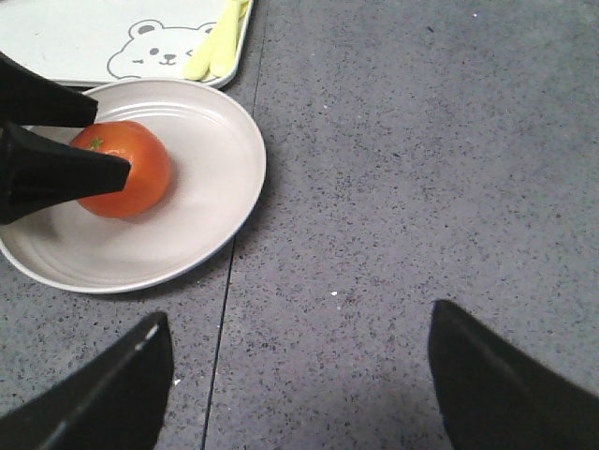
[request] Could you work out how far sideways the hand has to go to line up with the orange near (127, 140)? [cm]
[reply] 11.6 centimetres left.
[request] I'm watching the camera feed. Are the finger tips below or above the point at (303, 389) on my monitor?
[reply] Above.
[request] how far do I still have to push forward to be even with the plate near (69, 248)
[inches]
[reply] ~8.0 inches.
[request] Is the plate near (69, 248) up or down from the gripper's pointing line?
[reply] Down.
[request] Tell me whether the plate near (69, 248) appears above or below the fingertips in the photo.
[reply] Above.
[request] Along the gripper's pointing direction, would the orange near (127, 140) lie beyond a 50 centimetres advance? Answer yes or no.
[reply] No.
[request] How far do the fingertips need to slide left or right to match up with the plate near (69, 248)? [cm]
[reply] 16.4 centimetres left.
